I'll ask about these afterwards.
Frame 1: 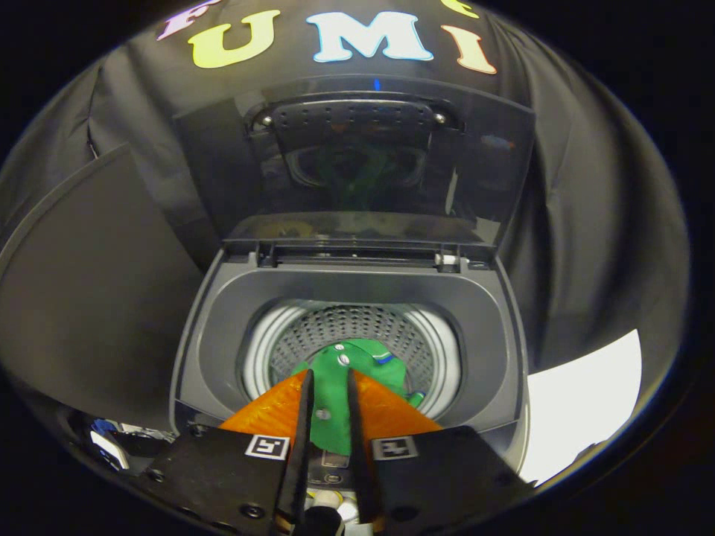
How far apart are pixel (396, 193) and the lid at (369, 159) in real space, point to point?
47 mm
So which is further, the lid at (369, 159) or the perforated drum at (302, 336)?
The perforated drum
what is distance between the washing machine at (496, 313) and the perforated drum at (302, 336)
229 mm
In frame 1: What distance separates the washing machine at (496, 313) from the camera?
224 mm
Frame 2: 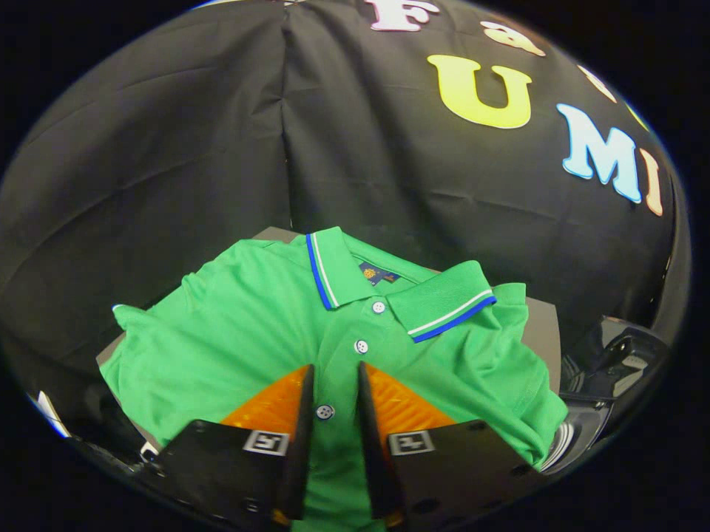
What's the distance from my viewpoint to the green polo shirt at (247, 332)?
166 mm
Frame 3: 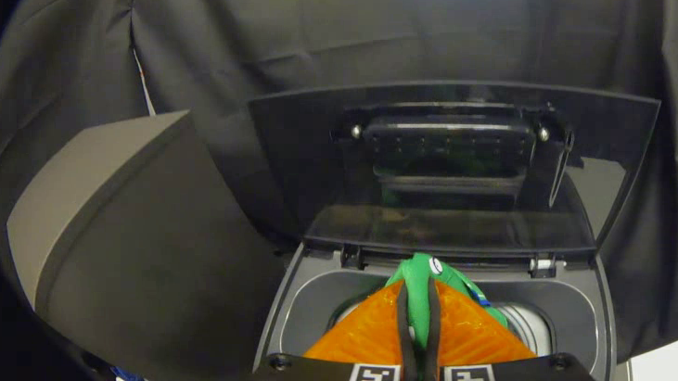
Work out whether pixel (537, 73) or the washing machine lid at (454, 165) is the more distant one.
Pixel (537, 73)
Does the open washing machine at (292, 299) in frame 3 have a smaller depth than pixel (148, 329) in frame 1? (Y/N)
N
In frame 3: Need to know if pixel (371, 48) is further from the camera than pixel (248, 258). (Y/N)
Y
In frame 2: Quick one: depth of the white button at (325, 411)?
116 mm
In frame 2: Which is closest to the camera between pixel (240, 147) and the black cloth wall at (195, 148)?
The black cloth wall at (195, 148)
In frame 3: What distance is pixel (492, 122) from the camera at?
192 mm
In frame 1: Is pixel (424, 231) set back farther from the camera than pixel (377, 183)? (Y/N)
Y
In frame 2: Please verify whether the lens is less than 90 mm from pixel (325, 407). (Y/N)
N
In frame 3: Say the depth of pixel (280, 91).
841 mm
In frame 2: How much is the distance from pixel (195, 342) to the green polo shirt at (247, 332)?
44 mm
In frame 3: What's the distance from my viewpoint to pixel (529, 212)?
235 mm
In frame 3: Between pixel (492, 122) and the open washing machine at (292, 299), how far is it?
285 mm
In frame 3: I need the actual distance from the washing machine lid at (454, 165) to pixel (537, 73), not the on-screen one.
622 mm
